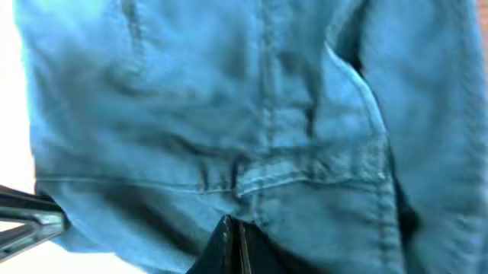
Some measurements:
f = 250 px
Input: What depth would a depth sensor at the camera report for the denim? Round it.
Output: 4 inches
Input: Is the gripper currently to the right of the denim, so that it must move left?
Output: No
